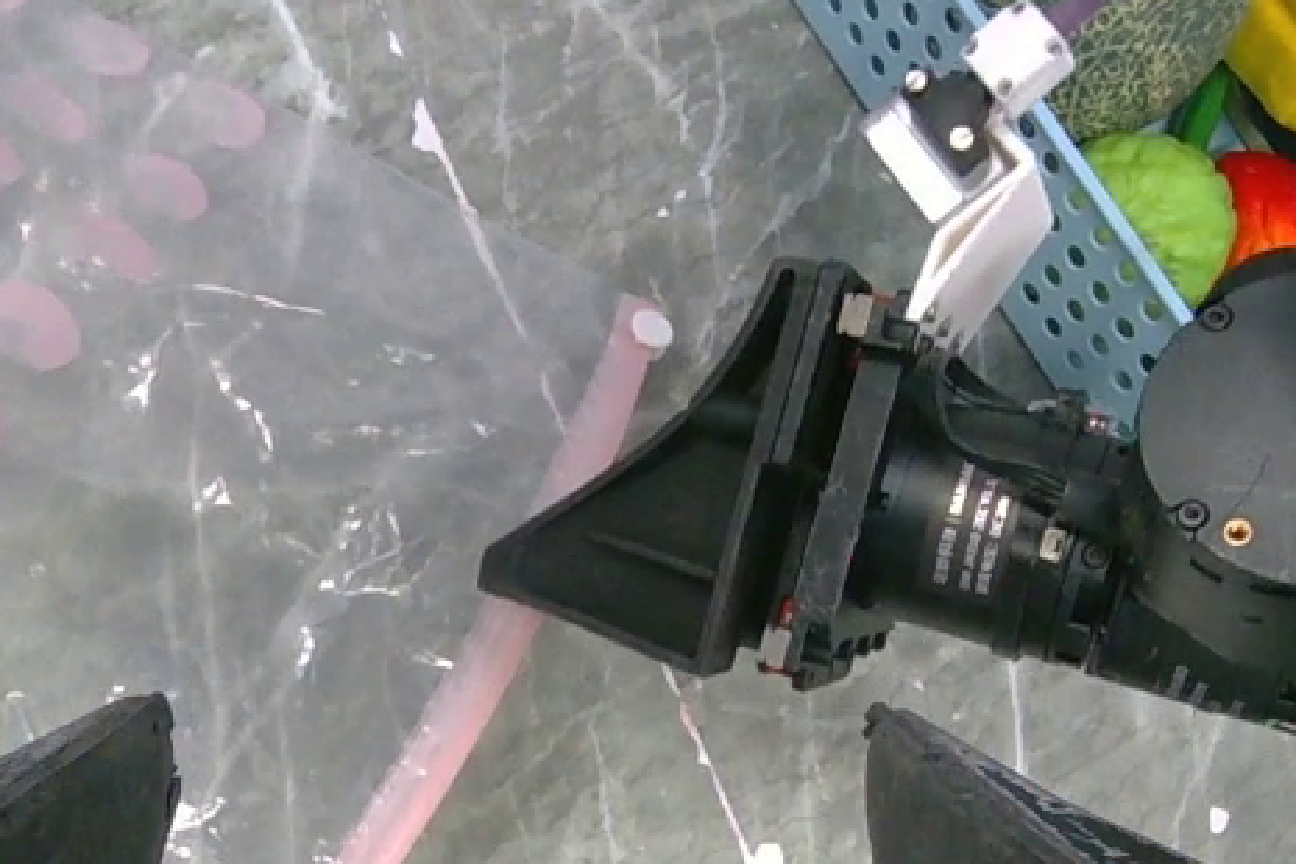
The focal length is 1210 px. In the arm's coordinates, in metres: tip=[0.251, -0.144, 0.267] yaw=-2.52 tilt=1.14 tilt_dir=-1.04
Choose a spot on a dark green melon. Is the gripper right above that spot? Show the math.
Dark green melon: at (1152, 40)
Spot straight below the gripper: (399, 819)
Gap right in the image ≈ 0.226 m
Gap up in the image ≈ 0.247 m
Image right, in the arm's axes = (cos(yaw), sin(yaw)) = (cos(-2.52), sin(-2.52)) = (-0.813, -0.582)
Image up, in the arm's axes = (-sin(yaw), cos(yaw)) = (0.582, -0.813)
Move = gap right × image right + gap up × image up = 0.226 × (-0.813, -0.582) + 0.247 × (0.582, -0.813) = (-0.040, -0.332) m
Goal = tip + move = (0.251, -0.144) + (-0.040, -0.332) = (0.211, -0.476) m
Distance to move = √((-0.040)² + (-0.332)²) = 0.334 m
Lined up (within 0.02 m)? 0.334 ≥ 0.02, so no
